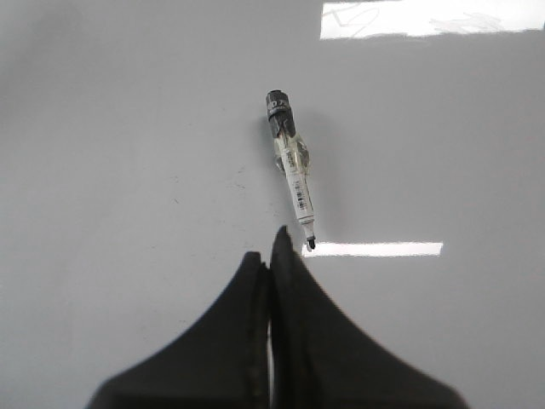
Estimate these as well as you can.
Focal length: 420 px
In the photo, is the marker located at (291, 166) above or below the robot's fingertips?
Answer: above
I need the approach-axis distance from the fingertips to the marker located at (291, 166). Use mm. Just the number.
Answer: 229
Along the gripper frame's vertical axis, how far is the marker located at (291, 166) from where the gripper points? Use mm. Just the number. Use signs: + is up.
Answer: -33
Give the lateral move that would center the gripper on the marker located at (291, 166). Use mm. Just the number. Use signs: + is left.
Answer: -19
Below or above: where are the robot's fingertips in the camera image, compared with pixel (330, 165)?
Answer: below
